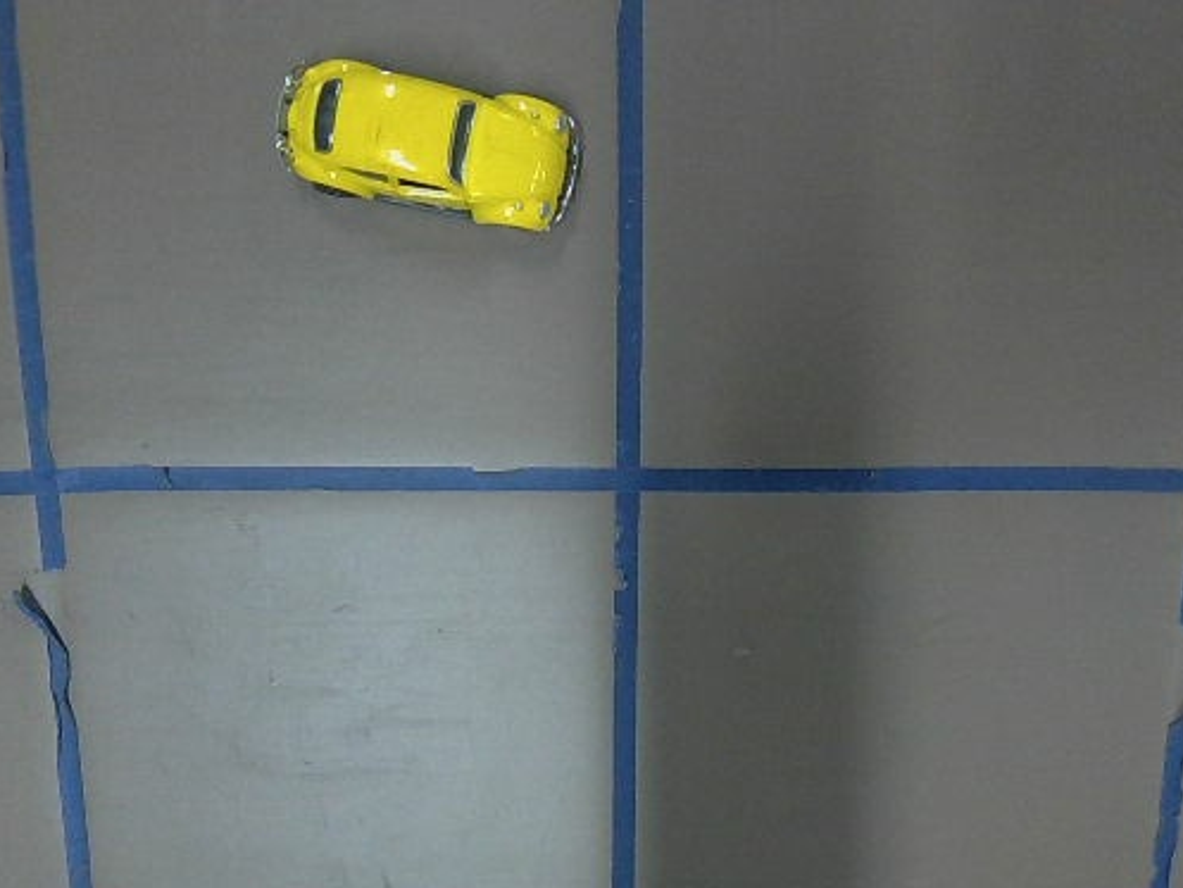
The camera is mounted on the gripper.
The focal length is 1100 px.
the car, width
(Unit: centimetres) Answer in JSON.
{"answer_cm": 4.6}
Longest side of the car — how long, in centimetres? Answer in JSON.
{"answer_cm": 11.5}
